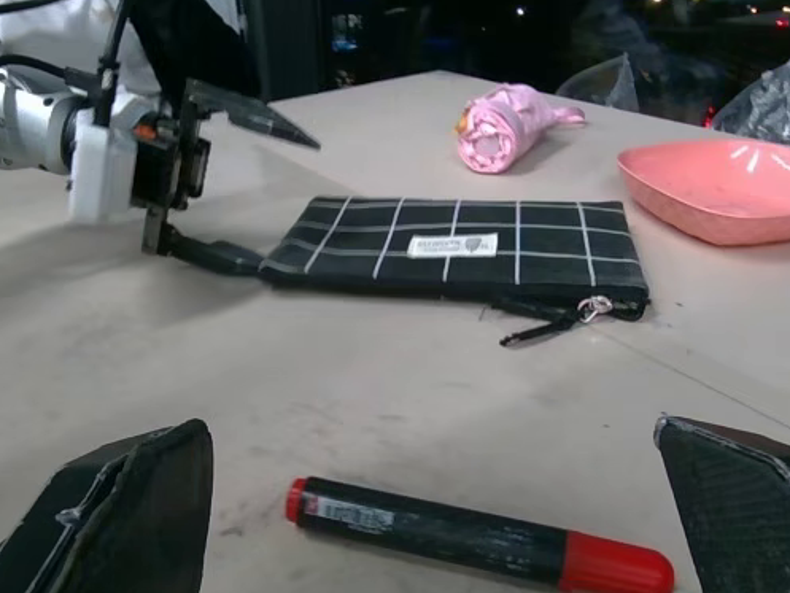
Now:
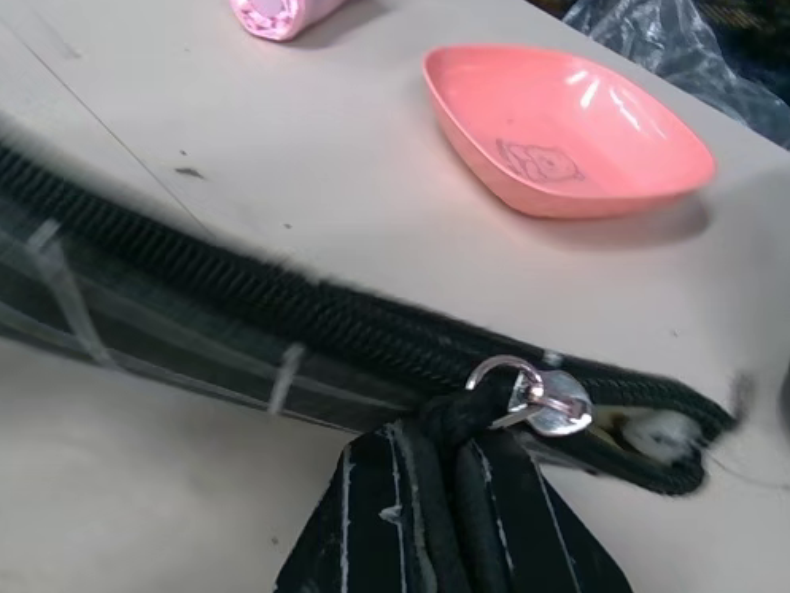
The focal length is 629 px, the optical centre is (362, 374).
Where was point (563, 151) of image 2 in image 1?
[741, 203]
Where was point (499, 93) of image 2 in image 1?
[678, 172]
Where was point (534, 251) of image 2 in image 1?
[739, 265]
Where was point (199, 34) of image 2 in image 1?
[442, 176]
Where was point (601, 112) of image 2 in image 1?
[766, 171]
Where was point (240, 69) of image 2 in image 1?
[477, 191]
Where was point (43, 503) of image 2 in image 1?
[454, 407]
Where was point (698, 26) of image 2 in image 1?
out of view
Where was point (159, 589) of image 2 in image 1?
[544, 444]
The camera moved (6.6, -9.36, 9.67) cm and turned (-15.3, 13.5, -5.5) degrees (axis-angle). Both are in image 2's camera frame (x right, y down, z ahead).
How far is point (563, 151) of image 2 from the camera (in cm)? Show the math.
Match in image 1: (741, 203)
Lens distortion: small
With the camera's turn undone = (741, 203) rotated by (15.3, -13.5, 5.5) degrees = (609, 67)
Disparity in y = 67 - 151 = -84 px
Pixels from centre = 67 - 374 = -307 px
Depth = (focal length × move down - pixels from centre × move ahead) / disparity = (629 × (-9.36) - (-307) × 9.67) / (-84) = (-5887.44 - (-2968.69)) / (-84) = -2918.75 / (-84) = 34.7 cm
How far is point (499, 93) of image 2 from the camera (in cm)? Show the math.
Match in image 1: (678, 172)
Lens distortion: small
With the camera's turn undone = (678, 172) rotated by (15.3, -13.5, 5.5) degrees = (560, 21)
Disparity in y = 21 - 93 = -72 px
Pixels from centre = 21 - 374 = -353 px
Depth = (focal length × move down - pixels from centre × move ahead) / disparity = (629 × (-9.36) - (-353) × 9.67) / (-72) = (-5887.44 - (-3413.51)) / (-72) = -2473.93 / (-72) = 34.4 cm
